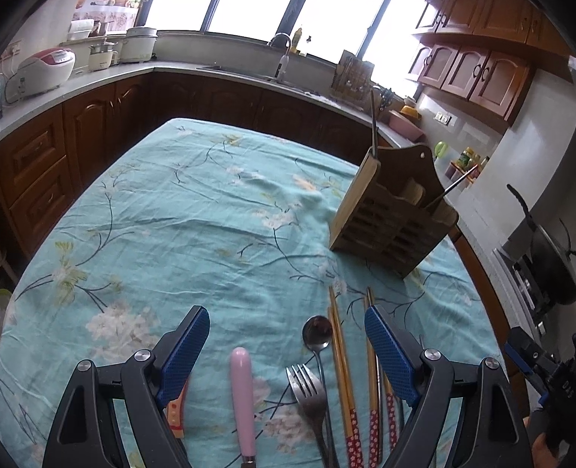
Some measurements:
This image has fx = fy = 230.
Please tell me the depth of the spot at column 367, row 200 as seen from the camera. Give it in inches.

Along the camera's viewing axis, the spot at column 367, row 200 is 11.2 inches out.

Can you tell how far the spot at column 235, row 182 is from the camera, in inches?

Looking through the camera, the spot at column 235, row 182 is about 15.0 inches away.

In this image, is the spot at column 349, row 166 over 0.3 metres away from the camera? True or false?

True.

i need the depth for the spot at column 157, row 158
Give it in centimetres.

Along the camera's viewing axis, the spot at column 157, row 158 is 36.1 centimetres out.

